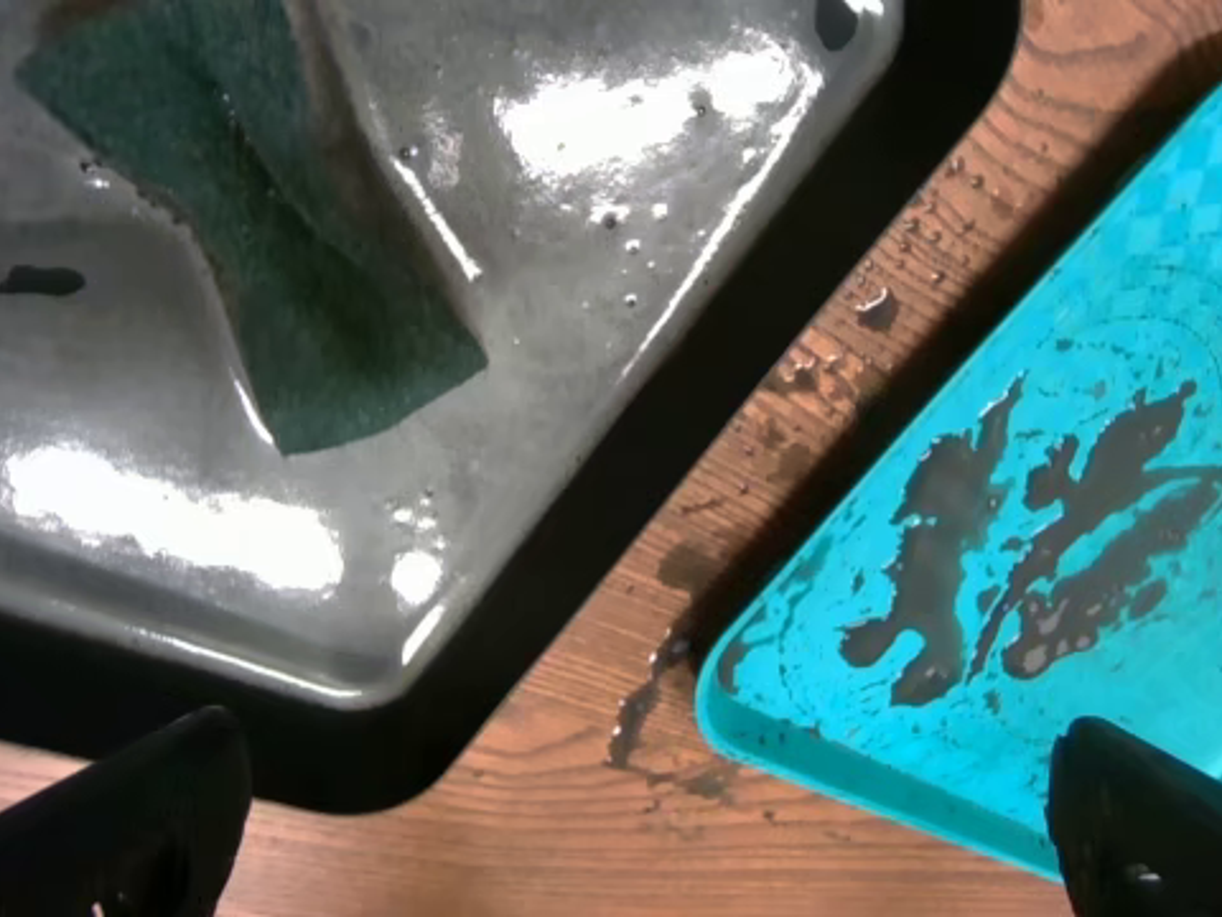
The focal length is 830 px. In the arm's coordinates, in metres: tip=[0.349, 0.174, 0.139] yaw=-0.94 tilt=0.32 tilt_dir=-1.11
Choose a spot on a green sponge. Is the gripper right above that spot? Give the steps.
Green sponge: pixel (169, 77)
Where the gripper would land: (490, 371)
Offset right in the image ≈ -0.051 m
Offset up in the image ≈ 0.064 m
Image right, in the arm's axes = (cos(yaw), sin(yaw)) = (cos(-0.94), sin(-0.94)) = (0.590, -0.808)
Image up, in the arm's axes = (-sin(yaw), cos(yaw)) = (0.808, 0.590)
Move = offset right × image right + offset up × image up = -0.051 × (0.590, -0.808) + 0.064 × (0.808, 0.590) = (0.022, 0.079) m
New position = tip + move = (0.349, 0.174) + (0.022, 0.079) = (0.371, 0.253) m
Length of the move = √(0.022² + 0.079²) = 0.082 m
Lined up (within 0.02 m)? 0.082 ≥ 0.02, so no
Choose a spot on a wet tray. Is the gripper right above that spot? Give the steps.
Wet tray: pixel (337, 587)
Where the gripper would land: (490, 371)
Offset right in the image ≈ -0.046 m
Offset up in the image ≈ -0.071 m
Image right, in the arm's axes = (cos(yaw), sin(yaw)) = (cos(-0.94), sin(-0.94)) = (0.590, -0.808)
Image up, in the arm's axes = (-sin(yaw), cos(yaw)) = (0.808, 0.590)
Move = offset right × image right + offset up × image up = -0.046 × (0.590, -0.808) + (-0.071) × (0.808, 0.590) = (-0.085, -0.005) m
New position = tip + move = (0.349, 0.174) + (-0.085, -0.005) = (0.264, 0.169) m
Length of the move = √((-0.085)² + (-0.005)²) = 0.085 m
Lined up (within 0.02 m)? 0.085 ≥ 0.02, so no
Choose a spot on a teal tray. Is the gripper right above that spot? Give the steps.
Teal tray: pixel (1141, 546)
Where the gripper would land: (490, 371)
Offset right in the image ≈ 0.267 m
Offset up in the image ≈ -0.124 m
Image right, in the arm's axes = (cos(yaw), sin(yaw)) = (cos(-0.94), sin(-0.94)) = (0.590, -0.808)
Image up, in the arm's axes = (-sin(yaw), cos(yaw)) = (0.808, 0.590)
Move = offset right × image right + offset up × image up = 0.267 × (0.590, -0.808) + (-0.124) × (0.808, 0.590) = (0.057, -0.289) m
New position = tip + move = (0.349, 0.174) + (0.057, -0.289) = (0.406, -0.115) m
Length of the move = √(0.057² + (-0.289)²) = 0.295 m
Lined up (within 0.02 m)? 0.295 ≥ 0.02, so no
